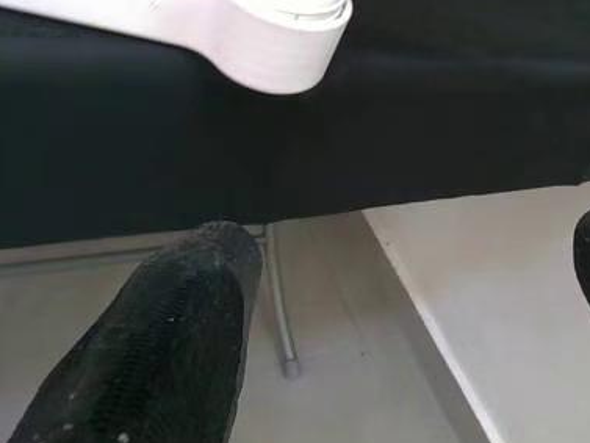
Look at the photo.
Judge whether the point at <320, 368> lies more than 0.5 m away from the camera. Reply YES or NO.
YES.

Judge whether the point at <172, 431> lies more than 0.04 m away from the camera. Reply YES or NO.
YES.

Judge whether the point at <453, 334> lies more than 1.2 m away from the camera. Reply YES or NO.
NO.

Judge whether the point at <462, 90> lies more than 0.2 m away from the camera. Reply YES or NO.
YES.

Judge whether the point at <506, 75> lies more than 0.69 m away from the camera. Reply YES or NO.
NO.

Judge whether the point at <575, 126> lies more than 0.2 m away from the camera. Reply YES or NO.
YES.

